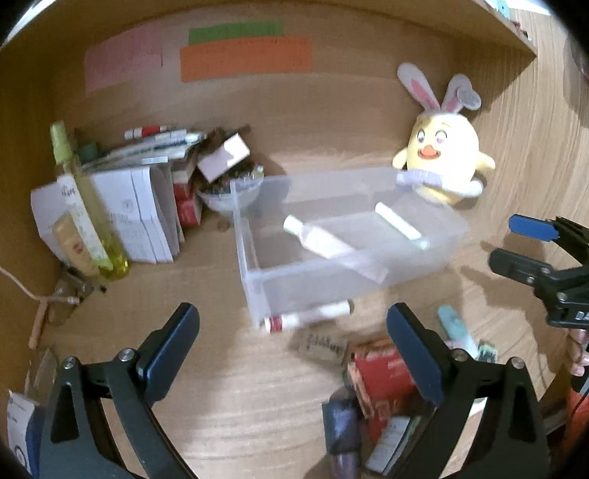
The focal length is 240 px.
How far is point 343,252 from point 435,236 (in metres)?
0.111

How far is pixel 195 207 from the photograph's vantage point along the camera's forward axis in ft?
1.023

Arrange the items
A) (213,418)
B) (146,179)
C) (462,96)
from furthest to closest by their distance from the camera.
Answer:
(462,96), (146,179), (213,418)

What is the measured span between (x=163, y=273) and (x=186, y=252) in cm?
4.5

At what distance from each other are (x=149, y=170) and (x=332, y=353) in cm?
25.2

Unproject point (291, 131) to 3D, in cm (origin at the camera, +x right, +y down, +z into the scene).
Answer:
(-0.6, -18.5, 37.7)

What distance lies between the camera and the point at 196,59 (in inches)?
10.22

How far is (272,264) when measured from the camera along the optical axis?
0.283 m

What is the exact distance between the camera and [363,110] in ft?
1.238

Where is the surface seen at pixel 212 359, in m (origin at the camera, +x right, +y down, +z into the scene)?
(-0.075, 0.110, 0.189)

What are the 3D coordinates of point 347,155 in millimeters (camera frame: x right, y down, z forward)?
(102, -162, 430)

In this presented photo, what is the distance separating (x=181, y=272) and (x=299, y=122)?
30.0 centimetres

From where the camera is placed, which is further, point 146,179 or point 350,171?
point 350,171

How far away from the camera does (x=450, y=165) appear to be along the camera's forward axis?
31.6cm

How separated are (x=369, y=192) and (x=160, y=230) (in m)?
0.300

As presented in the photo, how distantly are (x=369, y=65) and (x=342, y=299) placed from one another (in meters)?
0.388

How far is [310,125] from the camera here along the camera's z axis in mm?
378

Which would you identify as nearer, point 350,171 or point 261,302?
point 261,302

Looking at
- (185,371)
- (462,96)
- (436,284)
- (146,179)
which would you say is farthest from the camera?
(462,96)

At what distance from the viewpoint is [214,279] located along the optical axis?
265 millimetres

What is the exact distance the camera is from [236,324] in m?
0.221

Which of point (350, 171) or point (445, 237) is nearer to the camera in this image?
point (445, 237)

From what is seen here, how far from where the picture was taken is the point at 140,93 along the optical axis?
0.861 feet
